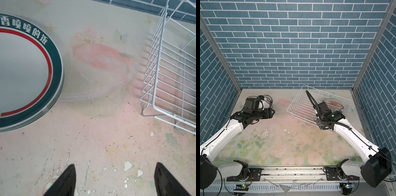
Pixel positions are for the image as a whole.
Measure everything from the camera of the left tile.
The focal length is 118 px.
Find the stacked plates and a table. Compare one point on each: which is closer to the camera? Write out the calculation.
Stacked plates: pixel (4, 72), depth ≈ 22.2 cm
Table: pixel (96, 140), depth ≈ 26.8 cm
Compare the depths: 22.2 < 26.8
Answer: stacked plates
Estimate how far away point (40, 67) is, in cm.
23.5
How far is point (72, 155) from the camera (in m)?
0.245
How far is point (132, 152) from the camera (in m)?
0.288
